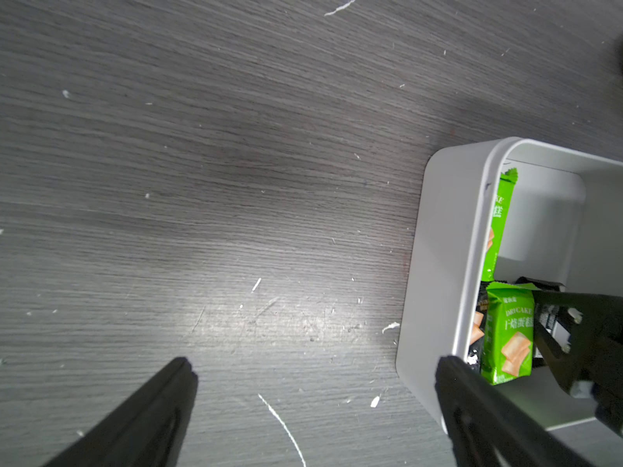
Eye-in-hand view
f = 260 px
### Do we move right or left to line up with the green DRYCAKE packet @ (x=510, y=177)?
Right

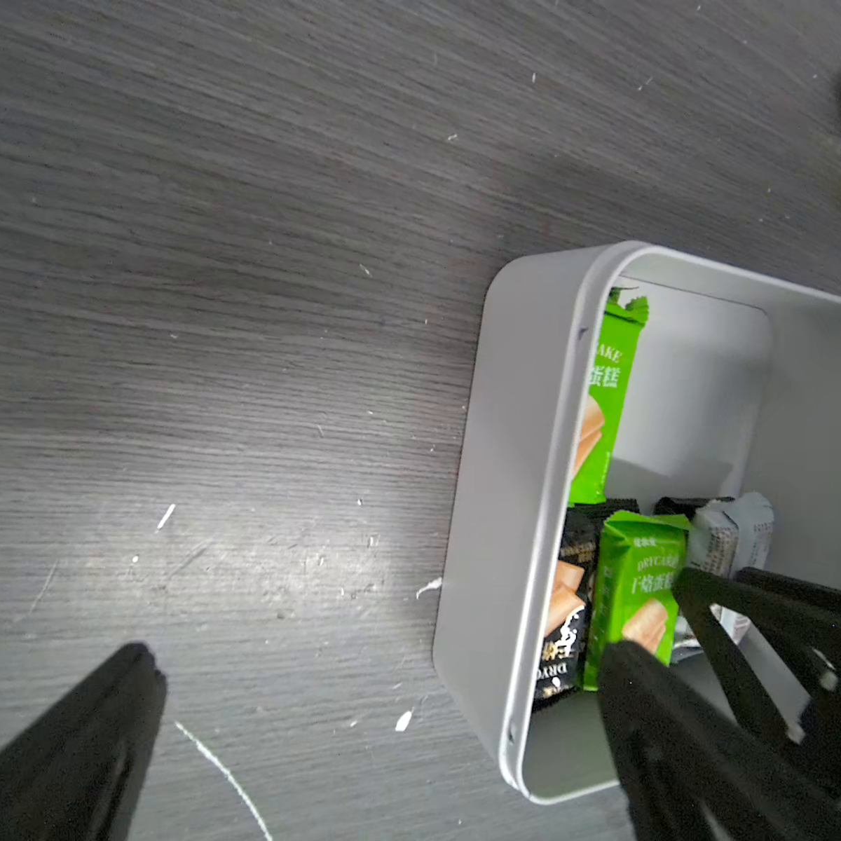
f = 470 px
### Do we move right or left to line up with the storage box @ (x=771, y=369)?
Right

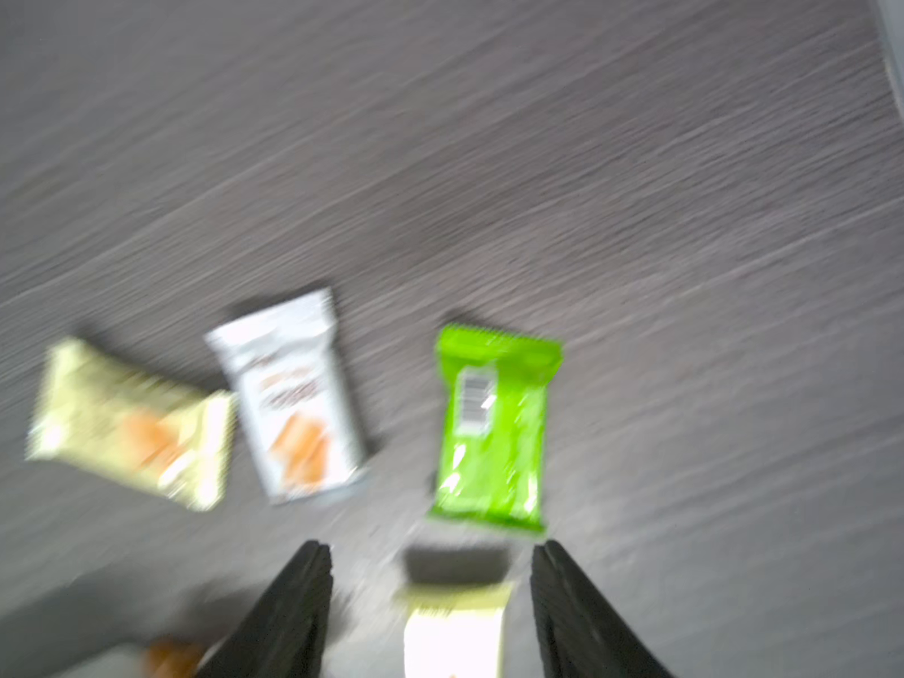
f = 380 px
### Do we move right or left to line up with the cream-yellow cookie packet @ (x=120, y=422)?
Left

